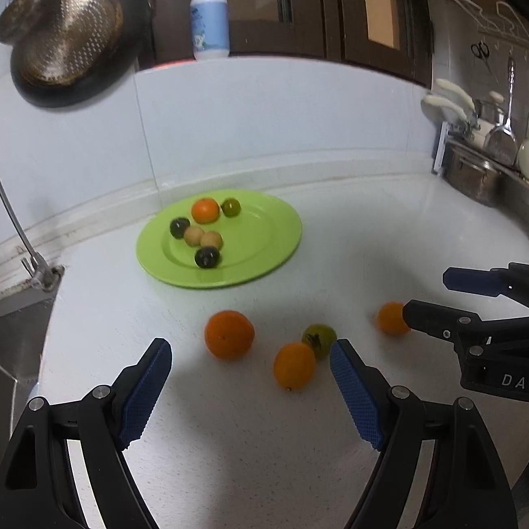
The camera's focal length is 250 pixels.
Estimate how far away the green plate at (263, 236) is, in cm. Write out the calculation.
Actual span ≈ 21.5 cm
Edge pixels: (136, 254), (301, 223)
Span in the image = sqrt((301 - 136)^2 + (254 - 223)^2) = 168 px
Depth = focal length * actual span / span in the image = 250 * 21.5 / 168 = 32.0 cm
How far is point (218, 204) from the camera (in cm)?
38.2
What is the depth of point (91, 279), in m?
0.296
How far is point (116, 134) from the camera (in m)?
0.300
